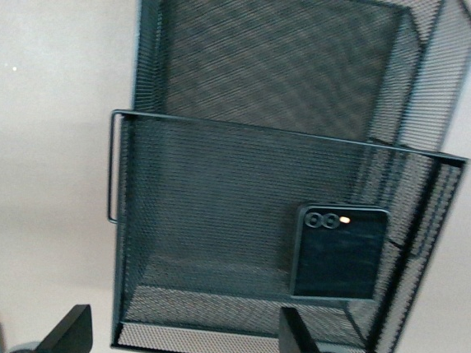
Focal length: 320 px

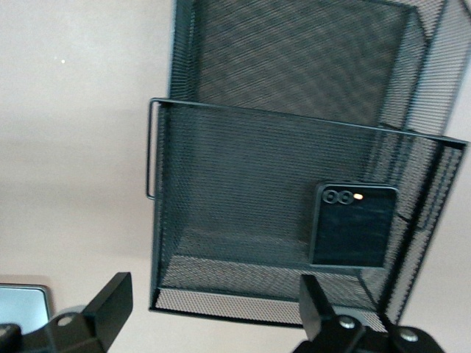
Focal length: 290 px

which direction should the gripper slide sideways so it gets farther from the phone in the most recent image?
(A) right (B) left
(B)
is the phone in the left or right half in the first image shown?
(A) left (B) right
(B)
